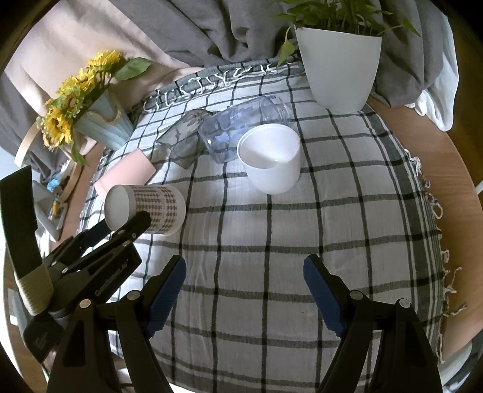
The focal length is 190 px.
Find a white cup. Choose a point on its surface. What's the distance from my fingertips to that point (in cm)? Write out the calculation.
Where the fingertips would meet: at (245, 259), depth: about 12.9 cm
White cup: at (269, 150), depth: about 21.3 cm
Ahead = object depth - fingertip depth = 21.3 - 12.9 = 8.4 cm
Right of the fingertips: about 2.9 cm
Down from the fingertips: about -10.4 cm
Distance = sqrt(ahead^2 + right^2 + down^2) = sqrt(8.4^2 + 2.9^2 + (-10.4)^2) = 13.7 cm
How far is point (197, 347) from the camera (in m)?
0.17
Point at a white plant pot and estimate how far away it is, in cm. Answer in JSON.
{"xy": [341, 63], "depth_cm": 16.8}
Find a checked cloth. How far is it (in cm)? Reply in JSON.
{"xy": [245, 328], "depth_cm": 16.8}
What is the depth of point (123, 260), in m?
0.10
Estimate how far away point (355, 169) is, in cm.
20.9
